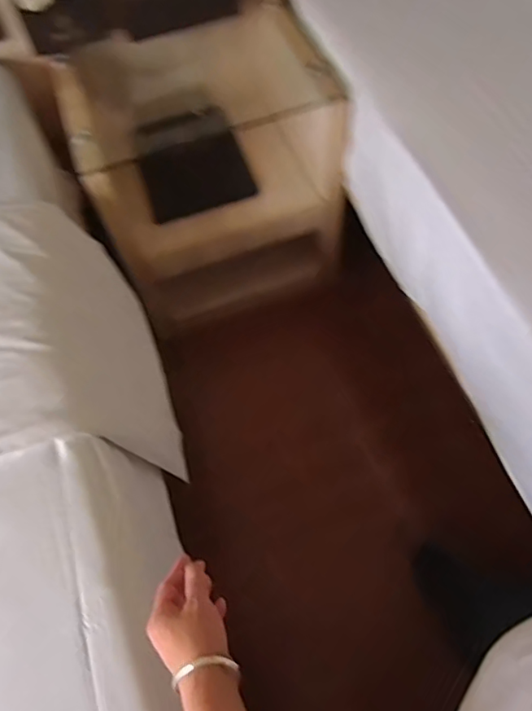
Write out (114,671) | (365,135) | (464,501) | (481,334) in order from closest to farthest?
(114,671) < (481,334) < (365,135) < (464,501)

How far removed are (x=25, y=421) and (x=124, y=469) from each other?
0.475ft

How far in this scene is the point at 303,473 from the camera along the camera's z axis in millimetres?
1145

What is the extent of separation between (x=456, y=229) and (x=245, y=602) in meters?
0.751

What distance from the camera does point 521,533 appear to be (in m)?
1.051

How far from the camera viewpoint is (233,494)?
1106 millimetres

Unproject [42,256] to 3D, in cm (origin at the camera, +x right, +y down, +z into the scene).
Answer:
(-34.0, -15.0, 82.9)

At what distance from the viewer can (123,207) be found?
1.186 meters

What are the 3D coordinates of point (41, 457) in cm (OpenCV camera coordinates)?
(-27.0, 12.3, 66.1)

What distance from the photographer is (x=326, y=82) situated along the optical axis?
1.029 m

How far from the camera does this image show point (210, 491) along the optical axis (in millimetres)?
1098

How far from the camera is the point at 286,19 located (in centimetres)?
107.1

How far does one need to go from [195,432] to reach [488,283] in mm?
637

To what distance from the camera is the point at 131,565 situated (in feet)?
2.134

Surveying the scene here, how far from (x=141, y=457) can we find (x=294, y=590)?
1.422 feet

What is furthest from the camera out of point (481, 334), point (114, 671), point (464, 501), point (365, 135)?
point (464, 501)

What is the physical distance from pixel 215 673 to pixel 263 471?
0.716 meters

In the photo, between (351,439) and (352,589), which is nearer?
(352,589)

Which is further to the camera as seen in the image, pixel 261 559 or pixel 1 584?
pixel 261 559

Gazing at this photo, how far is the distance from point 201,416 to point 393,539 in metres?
0.460

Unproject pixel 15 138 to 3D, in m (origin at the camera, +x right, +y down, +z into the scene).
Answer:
(-0.478, -0.415, 1.034)

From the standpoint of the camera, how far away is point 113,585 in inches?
23.51

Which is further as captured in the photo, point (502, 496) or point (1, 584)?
point (502, 496)
